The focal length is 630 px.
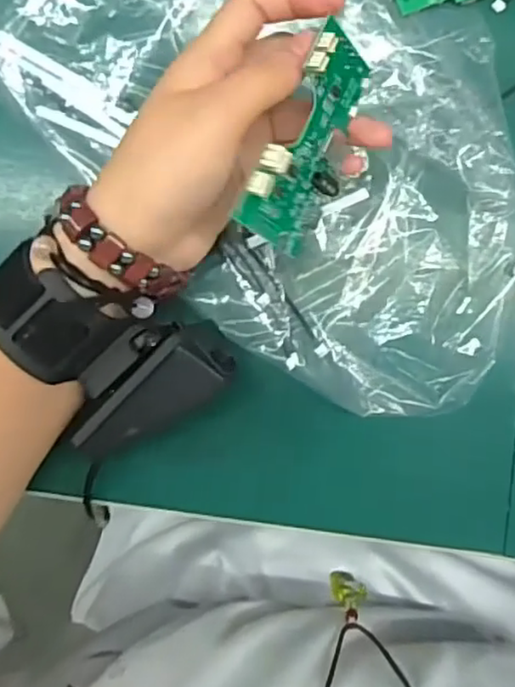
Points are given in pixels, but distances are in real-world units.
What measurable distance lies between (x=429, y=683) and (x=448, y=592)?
159mm

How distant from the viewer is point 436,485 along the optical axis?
1.056 feet

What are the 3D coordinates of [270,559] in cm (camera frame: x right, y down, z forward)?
(1.1, 12.9, 42.7)

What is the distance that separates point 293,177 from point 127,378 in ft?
0.336

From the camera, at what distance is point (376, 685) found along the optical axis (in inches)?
10.47

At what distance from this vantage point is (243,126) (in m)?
0.223

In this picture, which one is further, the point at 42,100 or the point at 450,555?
the point at 450,555

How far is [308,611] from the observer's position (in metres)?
0.316

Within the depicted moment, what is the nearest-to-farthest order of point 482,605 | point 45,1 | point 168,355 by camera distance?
point 168,355
point 45,1
point 482,605

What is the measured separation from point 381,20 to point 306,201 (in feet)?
0.412

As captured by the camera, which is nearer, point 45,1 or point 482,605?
point 45,1

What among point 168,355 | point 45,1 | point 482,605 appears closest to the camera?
point 168,355

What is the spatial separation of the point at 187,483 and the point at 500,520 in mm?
153

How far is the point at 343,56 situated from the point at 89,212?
11.3 cm

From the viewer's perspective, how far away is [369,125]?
0.791 ft

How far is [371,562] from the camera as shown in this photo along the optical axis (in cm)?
41.9

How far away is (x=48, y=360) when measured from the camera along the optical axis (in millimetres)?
248

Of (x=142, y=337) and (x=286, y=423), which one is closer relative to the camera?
(x=142, y=337)

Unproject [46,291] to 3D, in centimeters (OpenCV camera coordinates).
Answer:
(-7.4, -2.0, 23.6)

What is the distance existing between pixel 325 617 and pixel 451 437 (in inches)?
3.89

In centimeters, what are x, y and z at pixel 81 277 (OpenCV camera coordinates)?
(-6.3, -2.6, 23.9)

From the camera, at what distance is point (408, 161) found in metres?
0.301

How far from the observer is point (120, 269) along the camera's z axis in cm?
23.4
